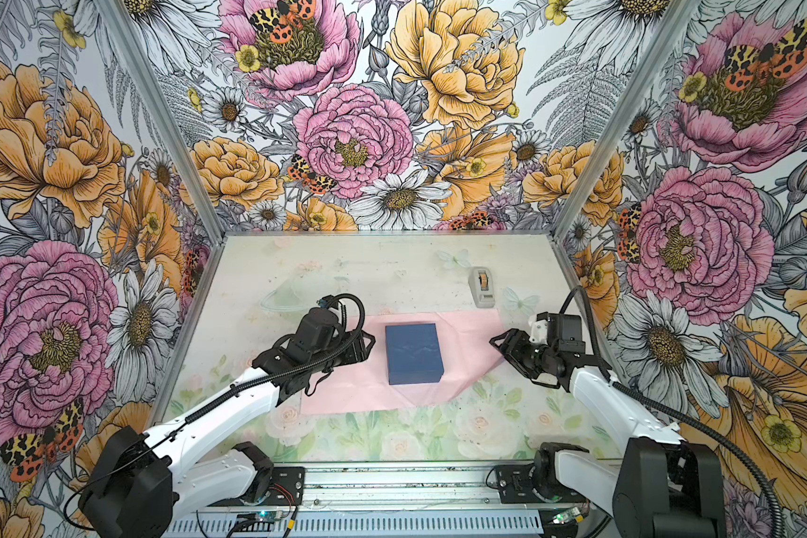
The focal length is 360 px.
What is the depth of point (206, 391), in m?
0.89
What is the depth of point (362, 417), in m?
0.85
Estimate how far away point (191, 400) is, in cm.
87.5
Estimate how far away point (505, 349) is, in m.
0.81
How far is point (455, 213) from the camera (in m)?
1.25
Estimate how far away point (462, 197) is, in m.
1.18
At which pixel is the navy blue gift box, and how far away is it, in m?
(414, 355), 0.878 m
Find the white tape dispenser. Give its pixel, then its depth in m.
(481, 279), 1.056 m
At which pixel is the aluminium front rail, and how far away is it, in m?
(328, 488), 0.764 m
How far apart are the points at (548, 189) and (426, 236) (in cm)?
42.0
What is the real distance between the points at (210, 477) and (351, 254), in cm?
76.3
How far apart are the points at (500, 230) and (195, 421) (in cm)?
113.5
